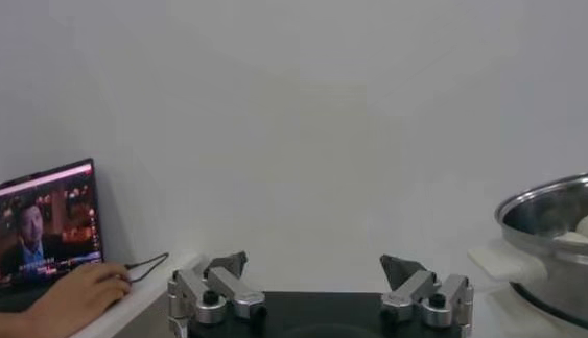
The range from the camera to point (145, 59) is seventy-one centimetres.
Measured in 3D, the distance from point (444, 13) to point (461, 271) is forty-seven centimetres.
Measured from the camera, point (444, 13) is sixty centimetres away.
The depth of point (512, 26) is fifty-eight centimetres.
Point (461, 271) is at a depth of sixty-three centimetres.
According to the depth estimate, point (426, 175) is sixty-three centimetres from the camera.
